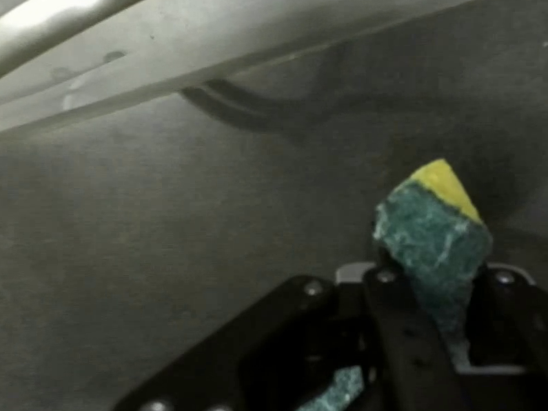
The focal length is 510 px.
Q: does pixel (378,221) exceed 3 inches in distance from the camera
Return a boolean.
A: True
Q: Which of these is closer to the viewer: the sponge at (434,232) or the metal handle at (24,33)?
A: The sponge.
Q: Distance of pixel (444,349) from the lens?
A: 3.6 inches.
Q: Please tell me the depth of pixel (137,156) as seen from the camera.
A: 7.1 inches.
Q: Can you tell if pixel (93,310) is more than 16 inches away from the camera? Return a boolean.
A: False
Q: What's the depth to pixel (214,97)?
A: 6.6 inches.
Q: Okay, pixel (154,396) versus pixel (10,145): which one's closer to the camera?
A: Pixel (154,396).
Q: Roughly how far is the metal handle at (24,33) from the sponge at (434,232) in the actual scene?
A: 8.8 inches.
